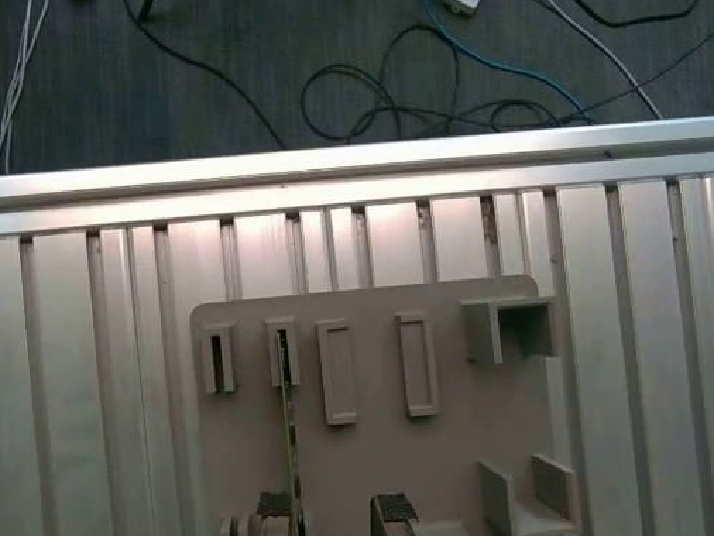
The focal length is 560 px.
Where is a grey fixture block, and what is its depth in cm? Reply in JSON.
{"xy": [522, 323], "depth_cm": 32.3}
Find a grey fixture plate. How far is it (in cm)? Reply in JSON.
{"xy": [416, 421], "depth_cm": 32.8}
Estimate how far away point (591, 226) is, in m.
0.344
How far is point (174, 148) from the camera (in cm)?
117.5
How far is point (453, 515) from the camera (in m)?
0.327
